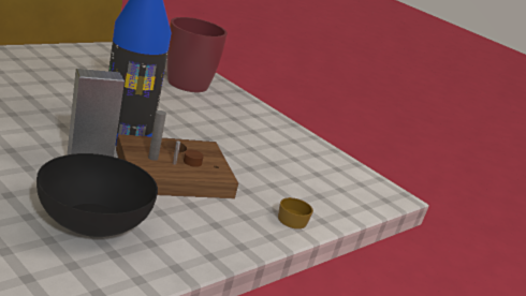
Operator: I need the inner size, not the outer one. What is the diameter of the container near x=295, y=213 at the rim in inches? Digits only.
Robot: 1.2
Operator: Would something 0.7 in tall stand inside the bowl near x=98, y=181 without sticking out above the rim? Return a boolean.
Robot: true
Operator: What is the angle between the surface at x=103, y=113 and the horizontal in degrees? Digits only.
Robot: 90
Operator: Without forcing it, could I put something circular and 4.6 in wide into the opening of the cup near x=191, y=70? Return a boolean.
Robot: false
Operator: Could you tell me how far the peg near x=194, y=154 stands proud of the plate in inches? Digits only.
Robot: 0.4
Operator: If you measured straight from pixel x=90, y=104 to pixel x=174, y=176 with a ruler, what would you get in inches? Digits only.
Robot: 4.1
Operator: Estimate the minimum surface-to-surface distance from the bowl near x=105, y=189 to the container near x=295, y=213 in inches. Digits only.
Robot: 5.2
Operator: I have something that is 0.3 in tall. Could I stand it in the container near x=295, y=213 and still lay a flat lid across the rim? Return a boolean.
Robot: true
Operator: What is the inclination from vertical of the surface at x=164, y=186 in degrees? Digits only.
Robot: 0
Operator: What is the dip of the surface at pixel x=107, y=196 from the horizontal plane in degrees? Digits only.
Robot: 38
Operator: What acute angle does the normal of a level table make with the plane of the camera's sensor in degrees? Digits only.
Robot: 24
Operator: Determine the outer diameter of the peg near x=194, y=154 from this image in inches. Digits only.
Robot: 0.8
